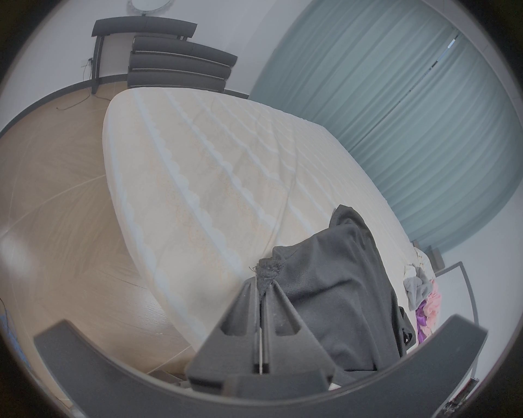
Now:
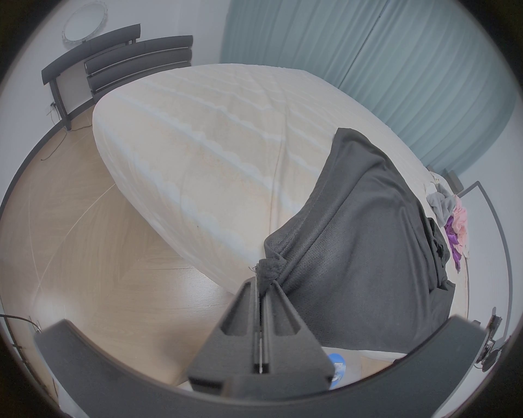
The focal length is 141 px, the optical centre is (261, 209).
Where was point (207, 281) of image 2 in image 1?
[165, 309]
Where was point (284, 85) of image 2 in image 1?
[300, 145]
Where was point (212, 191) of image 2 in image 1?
[187, 275]
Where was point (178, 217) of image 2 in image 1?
[149, 282]
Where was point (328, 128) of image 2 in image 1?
[326, 207]
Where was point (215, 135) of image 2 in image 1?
[210, 203]
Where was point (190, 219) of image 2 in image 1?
[160, 292]
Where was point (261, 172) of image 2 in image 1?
[242, 263]
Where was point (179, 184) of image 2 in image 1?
[157, 255]
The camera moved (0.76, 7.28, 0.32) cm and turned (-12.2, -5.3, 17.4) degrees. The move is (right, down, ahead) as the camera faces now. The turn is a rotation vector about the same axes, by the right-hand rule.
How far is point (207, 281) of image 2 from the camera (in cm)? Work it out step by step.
In image 1: (165, 309)
Lens distortion: too large to triangulate
Estimated depth ≈ 45.0 cm
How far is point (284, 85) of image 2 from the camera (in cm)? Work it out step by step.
In image 1: (300, 145)
Lens distortion: too large to triangulate
Estimated depth ≈ 37.8 cm
